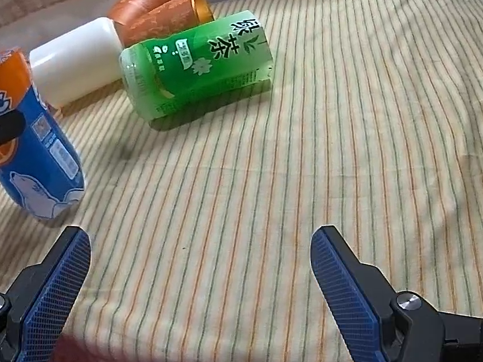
Q: Quick check: the green cup wider than 9 cm?
A: no
Q: Give the depth of the striped bedcover located at [409, 124] relative to the camera.
A: about 21.6 cm
Q: How long is the green cup, measured along its longest visible side?
A: about 11.5 cm
Q: In three-dimensional space, how far apart are the striped bedcover located at [409, 124] and the green cup located at [225, 54]?
A: about 14.8 cm
